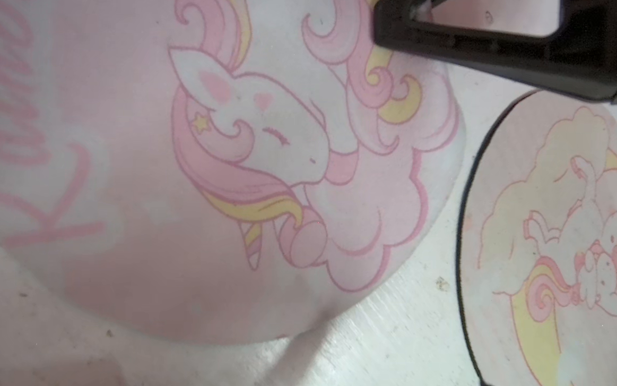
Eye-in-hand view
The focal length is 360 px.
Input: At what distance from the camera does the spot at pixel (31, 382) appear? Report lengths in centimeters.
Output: Somewhere near 8.9 cm.
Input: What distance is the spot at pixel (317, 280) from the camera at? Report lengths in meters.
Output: I'd estimate 0.128 m.
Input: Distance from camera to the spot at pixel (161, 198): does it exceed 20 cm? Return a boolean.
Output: false
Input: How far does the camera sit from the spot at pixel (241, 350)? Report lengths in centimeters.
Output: 11.4 cm from the camera.
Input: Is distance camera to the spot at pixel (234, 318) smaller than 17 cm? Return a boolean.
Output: true
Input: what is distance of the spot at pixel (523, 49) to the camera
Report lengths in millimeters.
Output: 113 mm or so.
